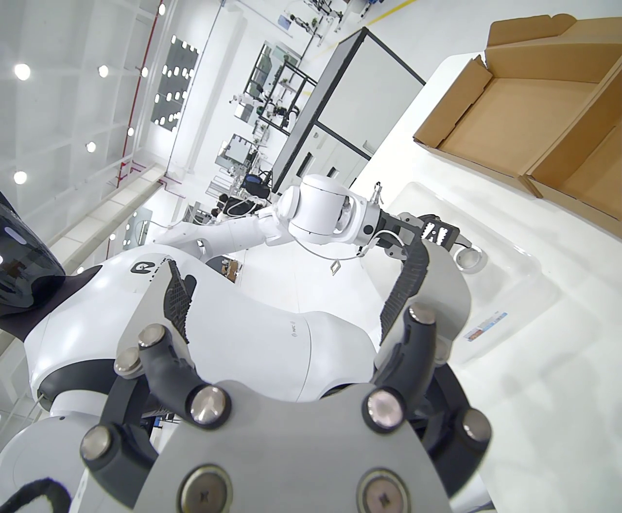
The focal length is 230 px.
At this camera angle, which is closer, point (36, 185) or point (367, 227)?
point (367, 227)

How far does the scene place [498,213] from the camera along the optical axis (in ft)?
1.260

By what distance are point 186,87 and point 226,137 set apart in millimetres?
1160

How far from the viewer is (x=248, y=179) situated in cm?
308.2

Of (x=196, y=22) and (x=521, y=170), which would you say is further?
(x=196, y=22)

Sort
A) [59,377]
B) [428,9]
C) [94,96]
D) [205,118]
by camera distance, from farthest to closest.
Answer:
[205,118], [94,96], [428,9], [59,377]

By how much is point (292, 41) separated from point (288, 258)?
4134mm

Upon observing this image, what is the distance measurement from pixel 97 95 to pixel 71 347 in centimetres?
525.0

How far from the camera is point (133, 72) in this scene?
4.067 metres

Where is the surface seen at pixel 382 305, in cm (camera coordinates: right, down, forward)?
(46.6, 30.9, 127.8)

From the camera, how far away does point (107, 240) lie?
4.699 meters

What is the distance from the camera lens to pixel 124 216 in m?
4.781

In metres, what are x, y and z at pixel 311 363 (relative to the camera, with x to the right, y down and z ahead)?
(0.025, 0.218, 0.448)

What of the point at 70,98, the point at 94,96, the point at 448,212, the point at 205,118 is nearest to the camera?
the point at 448,212

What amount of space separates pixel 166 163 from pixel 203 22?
2879mm

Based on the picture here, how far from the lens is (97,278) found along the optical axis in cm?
36.5

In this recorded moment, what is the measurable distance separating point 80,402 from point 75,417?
0.025m

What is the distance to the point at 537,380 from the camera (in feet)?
0.857

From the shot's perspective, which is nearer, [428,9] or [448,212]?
[448,212]

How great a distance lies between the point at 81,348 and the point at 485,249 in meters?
0.632

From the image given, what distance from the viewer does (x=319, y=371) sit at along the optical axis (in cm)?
44.6

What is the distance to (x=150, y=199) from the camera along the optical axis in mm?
5348

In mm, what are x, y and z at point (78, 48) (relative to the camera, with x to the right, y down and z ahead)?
(-3041, -2832, 2915)
